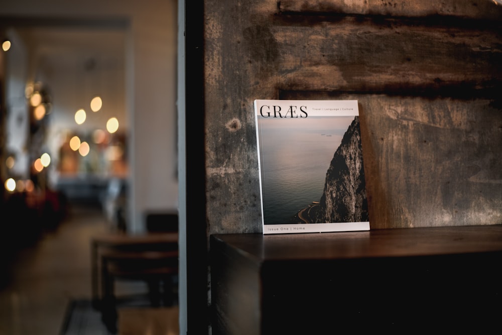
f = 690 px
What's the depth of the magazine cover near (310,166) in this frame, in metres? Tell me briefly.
1.28 m from the camera.
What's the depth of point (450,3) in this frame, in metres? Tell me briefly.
1.43 m from the camera.
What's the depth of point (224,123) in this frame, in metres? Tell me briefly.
1.32 m from the camera.
